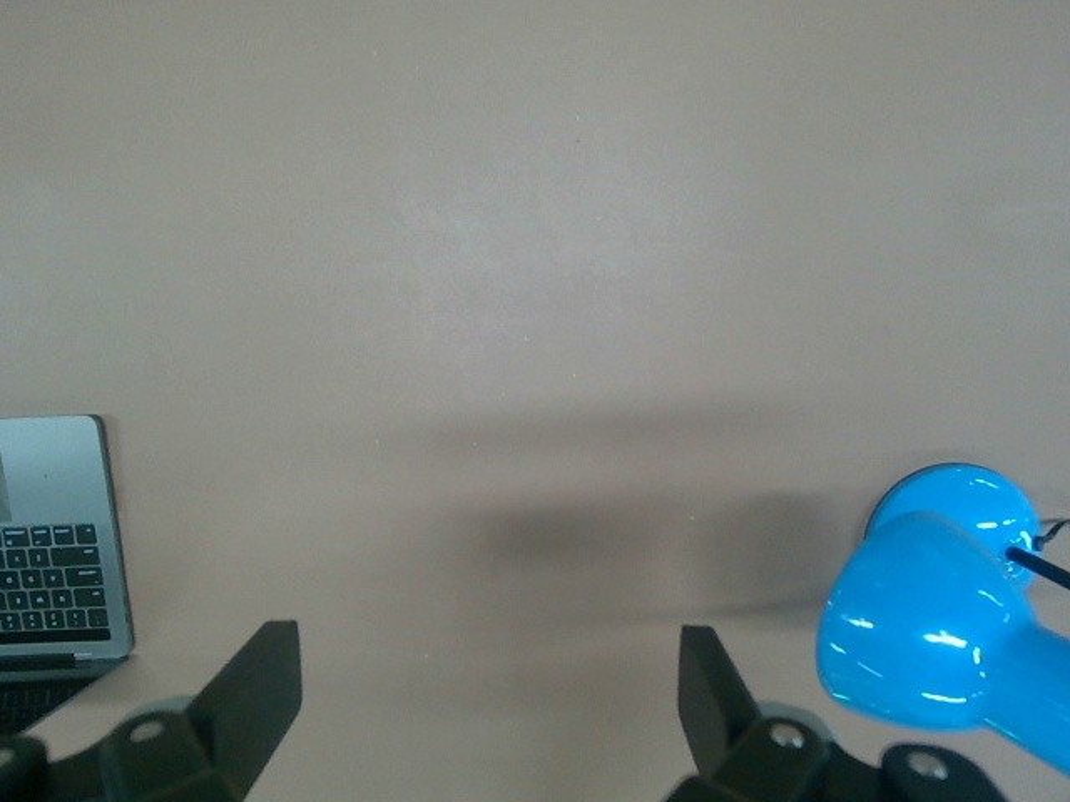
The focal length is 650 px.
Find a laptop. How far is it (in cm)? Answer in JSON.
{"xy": [64, 605], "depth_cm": 54.5}
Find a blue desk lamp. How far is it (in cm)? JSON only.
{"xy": [933, 642], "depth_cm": 28.9}
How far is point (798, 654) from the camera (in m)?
0.538
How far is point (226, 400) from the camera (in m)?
0.523
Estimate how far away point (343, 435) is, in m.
0.524
